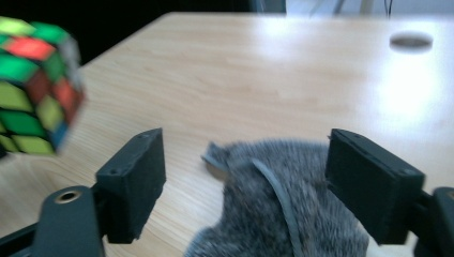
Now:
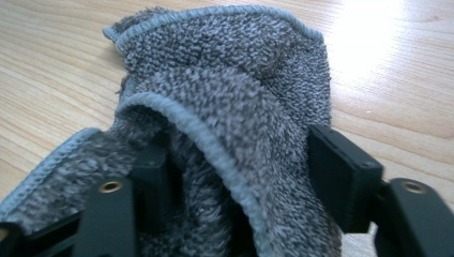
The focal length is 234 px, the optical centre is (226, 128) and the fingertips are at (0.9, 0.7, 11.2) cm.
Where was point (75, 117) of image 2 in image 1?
[191, 207]
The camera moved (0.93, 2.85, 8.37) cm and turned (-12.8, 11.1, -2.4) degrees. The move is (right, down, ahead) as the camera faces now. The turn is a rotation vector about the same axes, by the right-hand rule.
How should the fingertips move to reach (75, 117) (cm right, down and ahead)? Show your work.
Same point in image 1: (191, 207)
Lens distortion: small
Without the rotation = (191, 207) rotated by (12.8, -11.1, 2.4) degrees = (143, 152)
Shift in x = 143 - 75 = 68 px
Pixels from centre = 143 - 226 = -83 px
Depth = (focal length × move right - pixels from centre × move ahead) / shift = (234 × 0.93 - (-83) × 8.37) / 68 = (217.62 - (-694.71)) / 68 = 912.33 / 68 = 13.4 cm
Right of the camera = (x - centre x) × depth / focal length = (75 - 226) × 13.4 / 234 = -8.6 cm
Down from the camera = (y - centre y) × depth / focal length = (117 - 128) × 13.4 / 234 = -0.6 cm
From the fingertips = (right, down, depth) - fingertips = (-8.6, -0.6, 13.4) - (0.9, 0.7, 11.2) = (-9.5, -1.3, 2.2) cm
Between the fingers? no
